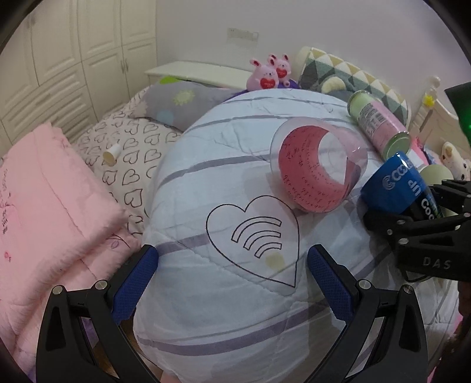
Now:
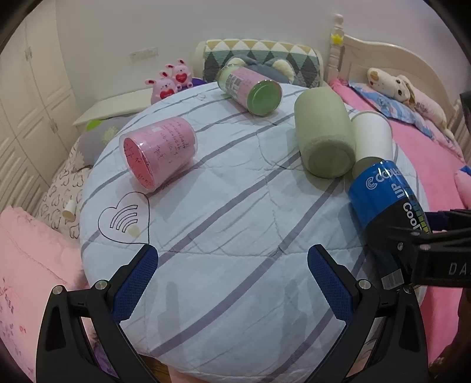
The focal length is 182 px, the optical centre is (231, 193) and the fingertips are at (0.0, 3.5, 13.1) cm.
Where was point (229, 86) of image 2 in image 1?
[367, 115]
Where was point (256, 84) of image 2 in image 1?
[401, 133]
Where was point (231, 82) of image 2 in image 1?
[371, 112]
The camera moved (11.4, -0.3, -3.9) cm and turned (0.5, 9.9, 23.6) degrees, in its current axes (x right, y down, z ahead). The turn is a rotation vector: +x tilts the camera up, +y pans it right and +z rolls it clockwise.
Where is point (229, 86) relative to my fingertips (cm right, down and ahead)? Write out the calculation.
Same point in image 1: (367, 115)
Lens distortion: too large to triangulate
Estimated depth ≈ 27.9 cm
Right of the camera ≈ -0.3 cm
Down from the camera ≈ -18.8 cm
Offset = (right, down, depth) - fingertips = (-0.3, -18.8, 27.9) - (0.0, 3.5, 13.1) = (-0.3, -22.3, 14.8) cm
Between the fingers? no
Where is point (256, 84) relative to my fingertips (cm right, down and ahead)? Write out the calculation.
Same point in image 1: (401, 133)
Lens distortion: too large to triangulate
Estimated depth ≈ 23.0 cm
Right of the camera ≈ 3.7 cm
Down from the camera ≈ -16.0 cm
Offset = (right, down, depth) - fingertips = (3.7, -16.0, 23.0) - (0.0, 3.5, 13.1) = (3.7, -19.5, 9.9) cm
Between the fingers? no
